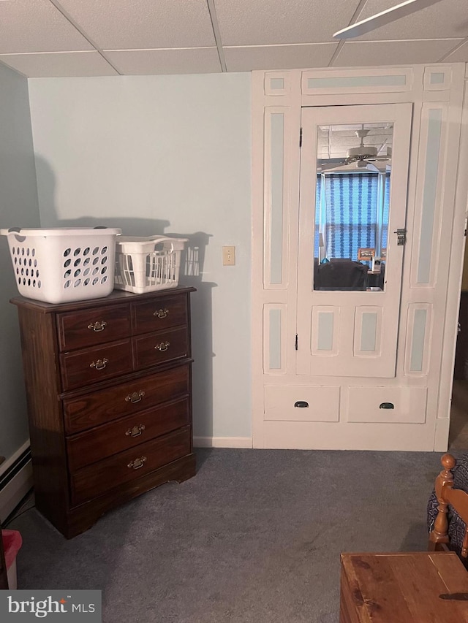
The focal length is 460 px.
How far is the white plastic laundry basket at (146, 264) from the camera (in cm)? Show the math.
Edge pixels: (115, 263), (181, 263)
True size ≈ 33.1 cm
Size in the image = 181 - 115 = 66 px
Depth = focal length · true size / size in the image = 460 · 33.1 / 66 = 230.7 cm
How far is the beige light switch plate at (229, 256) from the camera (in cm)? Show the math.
Edge pixels: (228, 245), (228, 266)
True size ≈ 12.1 cm
Size in the image = 266 - 245 = 21 px
Depth = focal length · true size / size in the image = 460 · 12.1 / 21 = 265.0 cm
